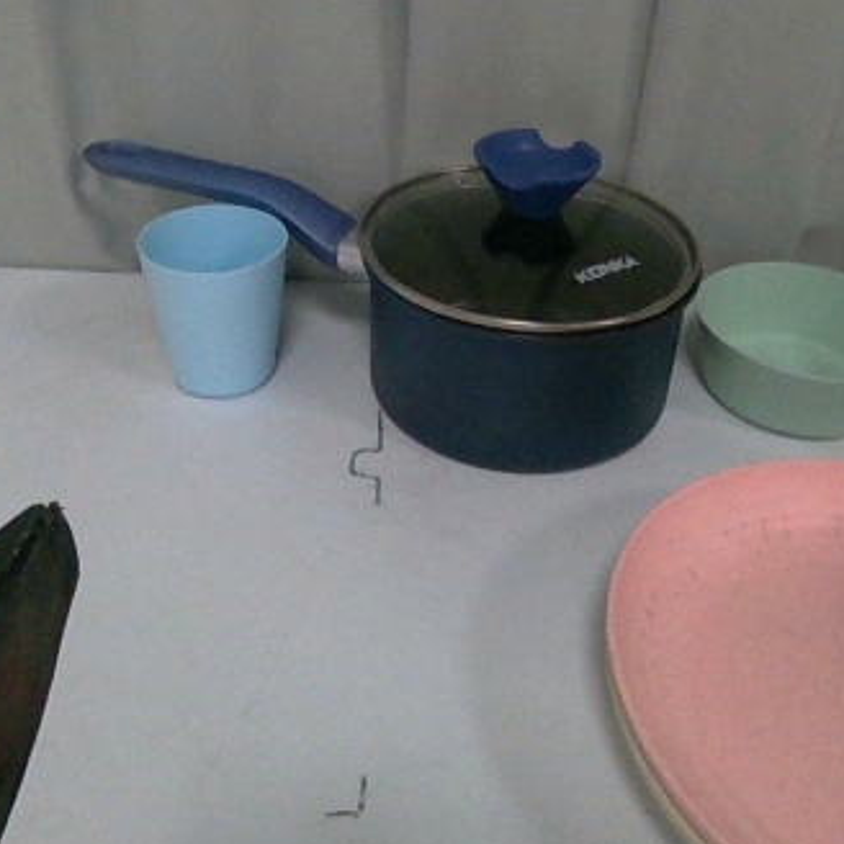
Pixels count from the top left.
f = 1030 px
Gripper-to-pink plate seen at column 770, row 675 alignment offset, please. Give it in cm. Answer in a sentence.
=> Lining up the fingers on the pink plate seen at column 770, row 675 means moving them 14.1 cm to the right and 24.9 cm down.
